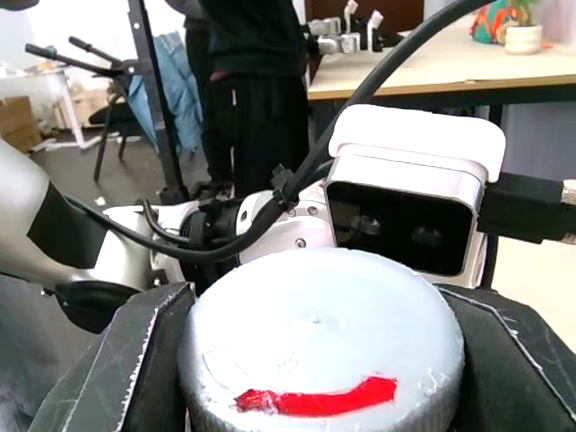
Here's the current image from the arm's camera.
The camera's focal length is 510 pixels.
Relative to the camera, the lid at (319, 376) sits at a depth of 7 cm.
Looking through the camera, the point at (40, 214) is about 27 cm away.
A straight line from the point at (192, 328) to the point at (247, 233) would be 16 cm long.
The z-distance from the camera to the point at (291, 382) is 7 cm.
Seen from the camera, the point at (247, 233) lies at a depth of 24 cm.
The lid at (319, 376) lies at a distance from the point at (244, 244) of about 17 cm.
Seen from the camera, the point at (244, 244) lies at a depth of 25 cm.
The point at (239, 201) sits 29 cm from the camera.
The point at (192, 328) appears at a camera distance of 8 cm.
